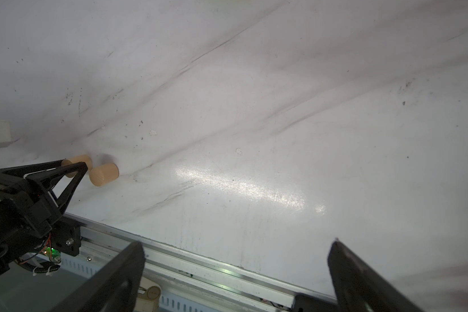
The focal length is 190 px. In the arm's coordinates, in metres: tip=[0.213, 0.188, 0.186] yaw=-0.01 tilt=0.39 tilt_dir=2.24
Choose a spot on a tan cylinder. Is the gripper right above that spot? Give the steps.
Tan cylinder: at (104, 173)
Spot straight below the gripper: (265, 161)
Error right in the picture ≈ -0.250 m
Error up in the picture ≈ -0.028 m
Picture right, in the arm's axes = (cos(yaw), sin(yaw)) = (cos(-0.01), sin(-0.01)) = (1.000, -0.010)
Picture up, in the arm's axes = (-sin(yaw), cos(yaw)) = (0.010, 1.000)
Move = error right × picture right + error up × picture up = -0.250 × (1.000, -0.010) + (-0.028) × (0.010, 1.000) = (-0.250, -0.026) m
Target = tip + move = (0.213, 0.188) + (-0.250, -0.026) = (-0.037, 0.162) m
Length of the move = √((-0.250)² + (-0.026)²) = 0.251 m
Lined up (within 0.02 m)? 0.251 ≥ 0.02, so no
